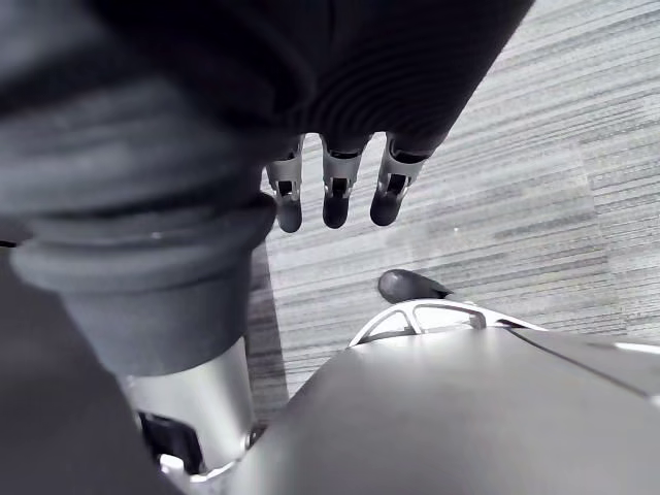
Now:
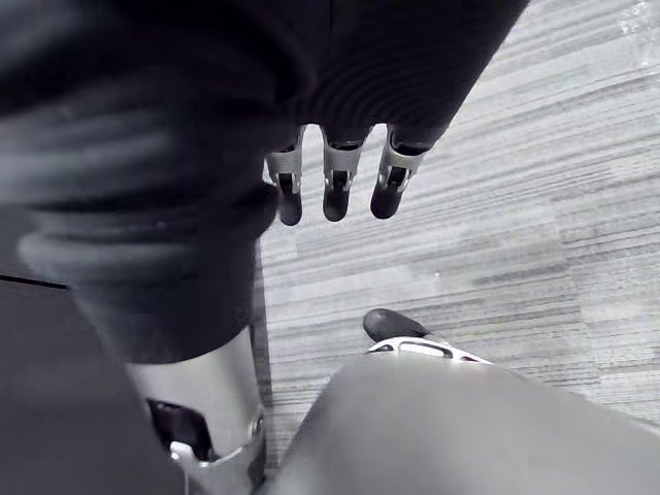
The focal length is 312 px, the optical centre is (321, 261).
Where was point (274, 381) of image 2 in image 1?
[285, 349]
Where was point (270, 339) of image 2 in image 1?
[278, 307]
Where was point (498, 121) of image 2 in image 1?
[522, 55]
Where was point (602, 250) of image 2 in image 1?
[632, 195]
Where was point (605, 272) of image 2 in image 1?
[635, 219]
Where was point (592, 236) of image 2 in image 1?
[622, 181]
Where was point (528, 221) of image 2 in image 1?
[555, 167]
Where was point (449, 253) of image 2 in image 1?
[468, 206]
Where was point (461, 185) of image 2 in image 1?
[481, 129]
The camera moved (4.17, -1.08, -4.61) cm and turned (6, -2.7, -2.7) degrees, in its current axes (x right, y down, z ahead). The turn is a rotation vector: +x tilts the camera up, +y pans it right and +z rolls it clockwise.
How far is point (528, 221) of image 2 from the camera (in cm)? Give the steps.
In image 1: (555, 167)
Lens distortion: small
With the camera's turn undone = (555, 167) rotated by (-6, 2.7, 2.7) degrees = (576, 210)
Parallax in x = 576 - 528 = 48 px
Pixels from centre = 576 - 321 = 255 px
Depth = (focal length * move right - pixels from centre * move ahead) / parallax = (312 * 4.17 - 255 * (-4.61)) / 48 = (1301.04 - (-1175.55)) / 48 = 2476.59 / 48 = 51.6 cm
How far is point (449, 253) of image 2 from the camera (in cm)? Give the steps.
In image 1: (468, 206)
Lens distortion: small
With the camera's turn undone = (468, 206) rotated by (-6, 2.7, 2.7) degrees = (486, 246)
Parallax in x = 486 - 449 = 37 px
Pixels from centre = 486 - 321 = 165 px
Depth = (focal length * move right - pixels from centre * move ahead) / parallax = (312 * 4.17 - 165 * (-4.61)) / 37 = (1301.04 - (-760.65)) / 37 = 2061.69 / 37 = 55.7 cm
